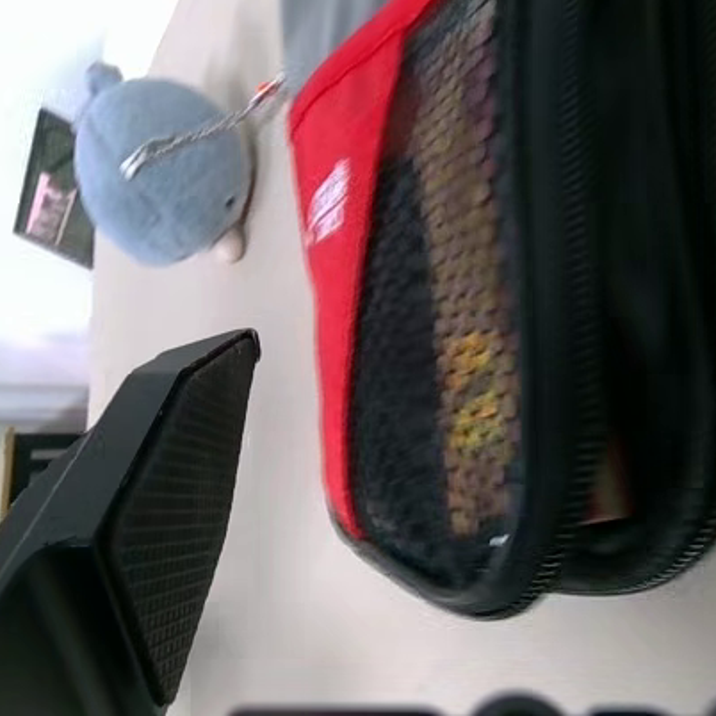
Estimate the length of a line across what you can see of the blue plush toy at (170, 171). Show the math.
Real size ≈ 8.2 cm
Opposite edges: (161, 263), (180, 84)
Size in the image = √((180 - 161)² + (263 - 84)²) = 180 px
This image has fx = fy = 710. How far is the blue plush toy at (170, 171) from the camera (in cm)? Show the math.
Distance = focal length × real size / size in the image = 710 × 8.2 / 180 = 32.3 cm
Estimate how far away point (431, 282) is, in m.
0.132
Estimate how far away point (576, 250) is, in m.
0.102
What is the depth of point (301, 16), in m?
0.224
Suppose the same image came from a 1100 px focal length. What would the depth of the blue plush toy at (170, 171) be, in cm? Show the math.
Distance = focal length × real size / size in the image = 1100 × 8.2 / 180 = 50.1 cm
